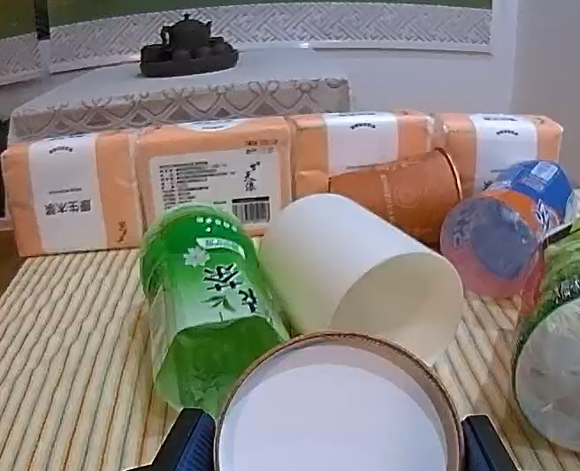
is the camera less than 15 centimeters away from pixel (94, 359)
(yes/no) no
Can you tell me whether pixel (188, 319) or pixel (110, 89) is closer to the camera? Answer in a sentence. In this photo, of pixel (188, 319) and pixel (110, 89), the one closer to the camera is pixel (188, 319).
Estimate how far from the lens pixel (560, 458) is. Answer in a sentence. From the viewpoint of this photo, pixel (560, 458) is 20.0 centimeters away.
From where the camera stands, is pixel (383, 229) or pixel (546, 87) closer? Answer in a sentence. Of pixel (383, 229) and pixel (546, 87), nearest the camera position is pixel (383, 229).
What distance is pixel (310, 7) from the camera at? Answer in a sentence. Seen from the camera, pixel (310, 7) lies at a depth of 162.9 centimeters.
If you stretched a string from pixel (560, 458) straight to pixel (188, 319), how long would it be? Tell me briefly. The straight-line distance between pixel (560, 458) and pixel (188, 319) is 17.0 centimeters.
Using depth, how far is pixel (310, 7) from pixel (110, 89)? Answer in a sentence. A string stretched from pixel (310, 7) to pixel (110, 89) would measure 78.2 centimeters.
